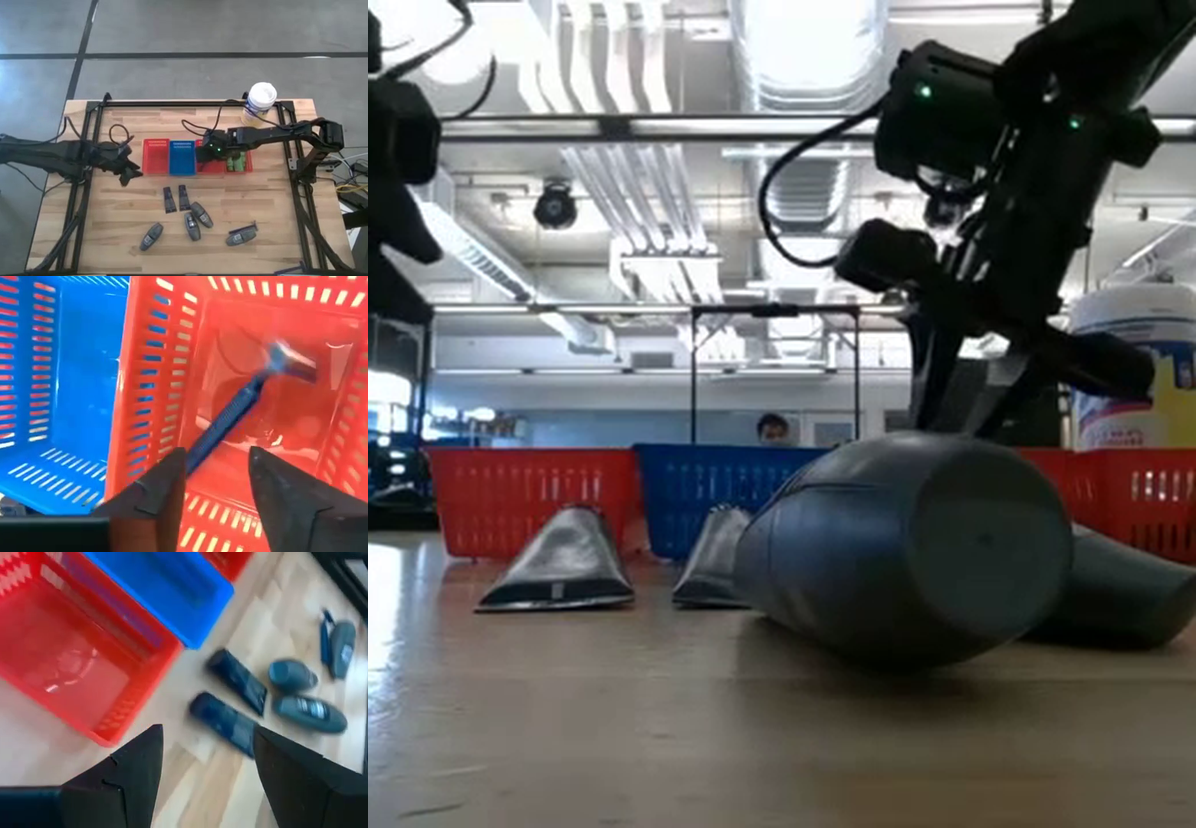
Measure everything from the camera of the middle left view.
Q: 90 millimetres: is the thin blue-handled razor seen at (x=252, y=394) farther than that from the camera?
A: yes
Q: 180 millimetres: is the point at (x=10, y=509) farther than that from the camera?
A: yes
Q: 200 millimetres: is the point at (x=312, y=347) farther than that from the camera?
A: no
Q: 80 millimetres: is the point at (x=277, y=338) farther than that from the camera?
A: yes
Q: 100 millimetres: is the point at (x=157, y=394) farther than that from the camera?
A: yes
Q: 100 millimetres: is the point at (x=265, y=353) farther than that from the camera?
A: yes
